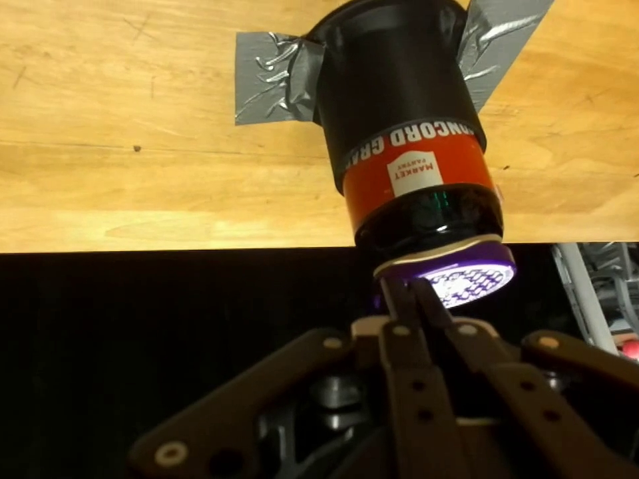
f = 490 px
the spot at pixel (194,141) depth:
319 mm
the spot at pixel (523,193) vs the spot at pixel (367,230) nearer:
the spot at pixel (367,230)
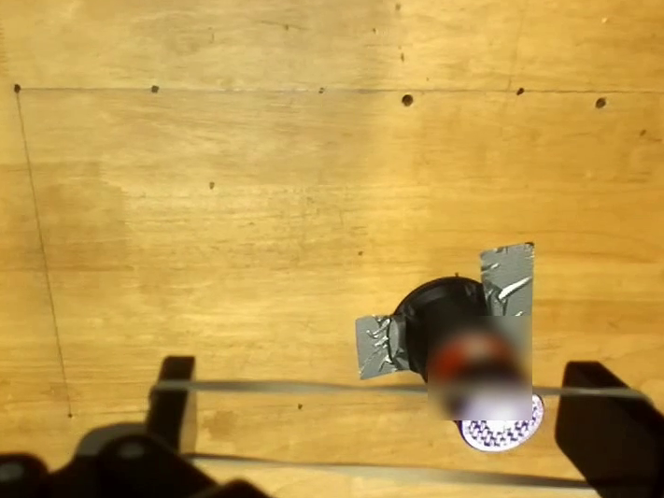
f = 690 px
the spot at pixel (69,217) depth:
547 mm
